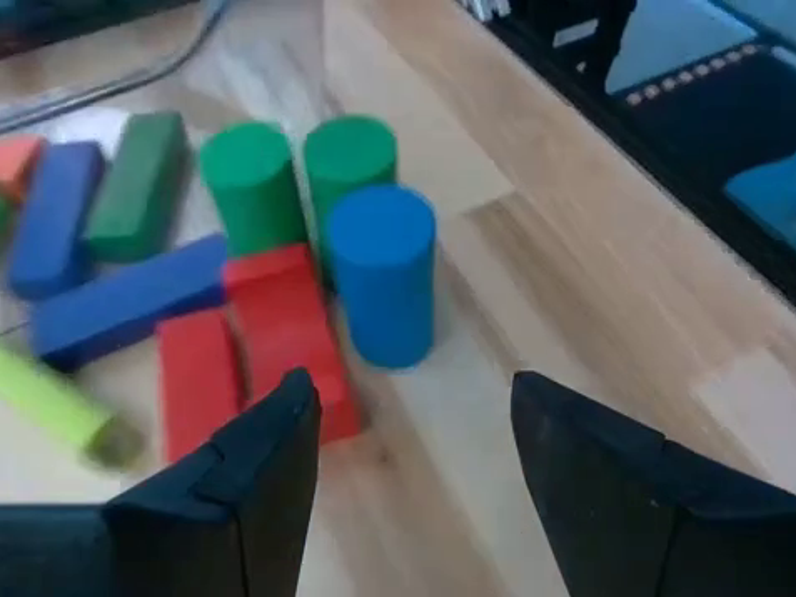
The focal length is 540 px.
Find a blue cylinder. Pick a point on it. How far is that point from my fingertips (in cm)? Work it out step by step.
Where the fingertips would meet: at (416, 400), depth ≈ 11.0 cm
Blue cylinder: at (381, 265), depth ≈ 14.0 cm
Ahead = object depth - fingertip depth = 14.0 - 11.0 = 3.0 cm
Right of the fingertips ≈ -0.6 cm
Down from the fingertips ≈ -2.9 cm
Total distance = √(ahead² + right² + down²) = √(3.0² + (-0.6)² + (-2.9)²) = 4.2 cm
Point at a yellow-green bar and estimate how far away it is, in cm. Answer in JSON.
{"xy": [27, 392], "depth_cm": 16.4}
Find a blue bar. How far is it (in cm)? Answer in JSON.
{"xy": [136, 301], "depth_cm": 19.3}
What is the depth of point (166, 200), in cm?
22.6
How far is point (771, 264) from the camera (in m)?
0.201
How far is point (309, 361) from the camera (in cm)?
16.3
